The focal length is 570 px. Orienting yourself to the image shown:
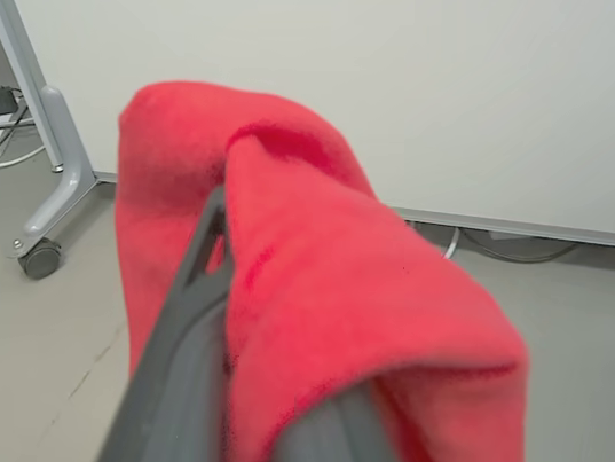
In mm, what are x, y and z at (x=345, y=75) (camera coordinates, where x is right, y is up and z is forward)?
(44, 188, 666)

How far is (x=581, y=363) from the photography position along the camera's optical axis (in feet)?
2.217

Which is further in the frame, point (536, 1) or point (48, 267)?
point (48, 267)

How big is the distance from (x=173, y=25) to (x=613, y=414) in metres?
0.672

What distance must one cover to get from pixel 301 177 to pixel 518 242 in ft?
2.606

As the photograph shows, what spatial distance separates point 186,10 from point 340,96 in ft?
0.729

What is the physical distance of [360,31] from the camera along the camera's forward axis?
624 mm

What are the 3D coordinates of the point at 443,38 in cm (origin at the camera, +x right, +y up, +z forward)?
(14.7, 20.9, 60.4)

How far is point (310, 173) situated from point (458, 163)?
2.143 feet

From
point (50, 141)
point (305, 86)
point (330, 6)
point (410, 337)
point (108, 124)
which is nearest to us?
point (410, 337)

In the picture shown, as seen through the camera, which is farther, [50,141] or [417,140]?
[50,141]

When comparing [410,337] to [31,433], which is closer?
[410,337]

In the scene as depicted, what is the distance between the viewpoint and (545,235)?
741 millimetres

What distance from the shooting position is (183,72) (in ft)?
2.389

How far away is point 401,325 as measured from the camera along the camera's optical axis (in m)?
0.064

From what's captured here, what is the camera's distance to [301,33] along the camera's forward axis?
2.121 ft

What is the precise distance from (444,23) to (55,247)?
2.139 ft

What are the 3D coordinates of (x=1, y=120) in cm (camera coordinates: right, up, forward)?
(-72.2, 25.6, 123.3)

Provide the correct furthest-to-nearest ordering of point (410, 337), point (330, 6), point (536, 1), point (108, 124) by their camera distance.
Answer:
point (108, 124) → point (330, 6) → point (536, 1) → point (410, 337)

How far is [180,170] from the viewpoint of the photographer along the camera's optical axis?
0.293 feet

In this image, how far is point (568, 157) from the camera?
0.658 meters

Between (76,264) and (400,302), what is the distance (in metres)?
0.891

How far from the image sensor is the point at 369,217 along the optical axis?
0.253 feet
